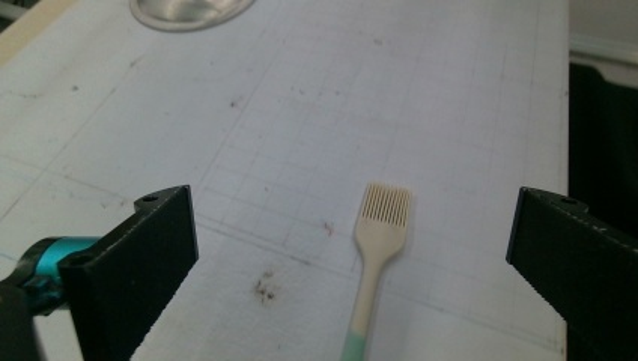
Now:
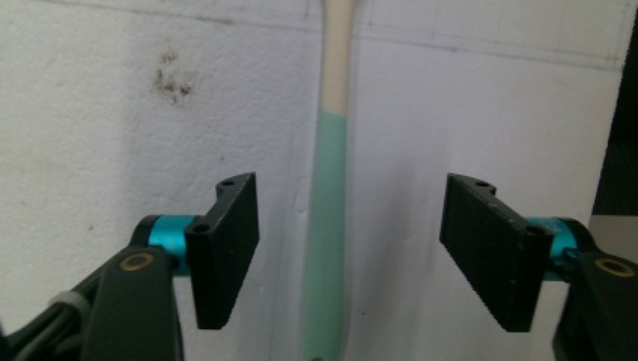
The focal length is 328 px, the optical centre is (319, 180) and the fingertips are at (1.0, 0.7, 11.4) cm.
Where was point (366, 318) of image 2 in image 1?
out of view
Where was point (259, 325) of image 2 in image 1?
out of view
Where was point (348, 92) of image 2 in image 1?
[369, 322]
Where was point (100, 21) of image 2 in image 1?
[238, 247]
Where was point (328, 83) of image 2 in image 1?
[358, 313]
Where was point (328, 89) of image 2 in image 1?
[357, 317]
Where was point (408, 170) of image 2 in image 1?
out of view
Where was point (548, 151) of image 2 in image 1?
out of view
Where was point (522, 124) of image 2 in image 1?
out of view
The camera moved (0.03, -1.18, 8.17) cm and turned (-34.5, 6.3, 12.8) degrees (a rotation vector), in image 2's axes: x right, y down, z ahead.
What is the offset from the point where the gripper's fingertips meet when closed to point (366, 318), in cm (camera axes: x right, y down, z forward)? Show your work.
Same point in image 1: out of view, so can't triangulate
Depth ≈ 13.5 cm
Right of the camera = (x − centre x) × depth / focal length = (366 − 319) × 13.5 / 328 = 1.9 cm
Down from the camera = (y − centre y) × depth / focal length = (318 − 180) × 13.5 / 328 = 5.7 cm
Offset = (right, down, depth) − fingertips = (1.9, 5.7, 13.5) − (1.0, 0.7, 11.4) = (0.9, 5.0, 2.1) cm
Between the fingers? no
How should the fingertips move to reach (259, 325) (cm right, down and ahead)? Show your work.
Same point in image 1: out of view, so can't triangulate
Depth ≈ 13.5 cm
Right of the camera = (x − centre x) × depth / focal length = (259 − 319) × 13.5 / 328 = -2.5 cm
Down from the camera = (y − centre y) × depth / focal length = (325 − 180) × 13.5 / 328 = 6.0 cm
Offset = (right, down, depth) − fingertips = (-2.5, 6.0, 13.5) − (1.0, 0.7, 11.4) = (-3.5, 5.3, 2.1) cm
Between the fingers? no
